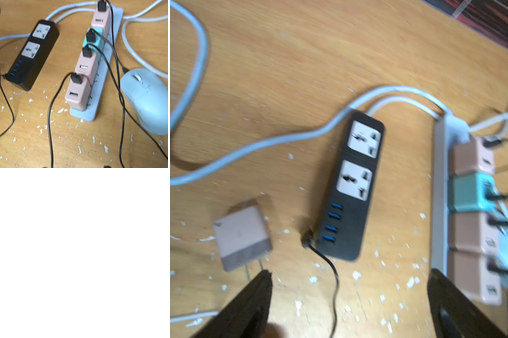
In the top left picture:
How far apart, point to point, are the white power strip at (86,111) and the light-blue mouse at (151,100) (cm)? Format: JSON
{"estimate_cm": 9.9}
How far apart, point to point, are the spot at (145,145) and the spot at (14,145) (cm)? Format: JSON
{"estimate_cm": 23.5}
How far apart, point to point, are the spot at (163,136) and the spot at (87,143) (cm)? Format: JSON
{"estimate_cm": 12.0}
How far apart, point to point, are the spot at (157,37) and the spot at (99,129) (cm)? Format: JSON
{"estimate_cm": 20.7}
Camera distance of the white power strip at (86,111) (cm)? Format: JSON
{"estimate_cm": 22.3}
